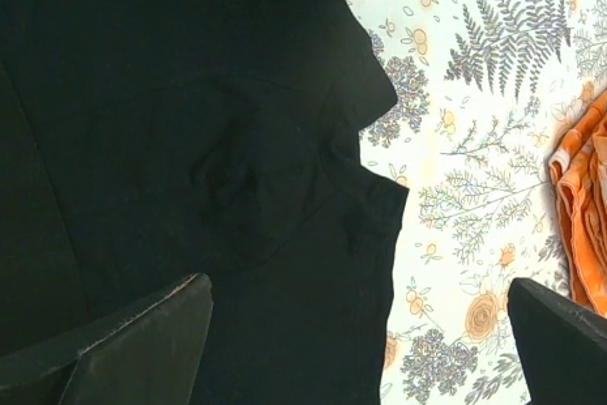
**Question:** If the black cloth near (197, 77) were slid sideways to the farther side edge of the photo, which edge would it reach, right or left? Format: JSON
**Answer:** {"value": "right"}

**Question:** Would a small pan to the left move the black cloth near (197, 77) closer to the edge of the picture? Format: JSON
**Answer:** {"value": "no"}

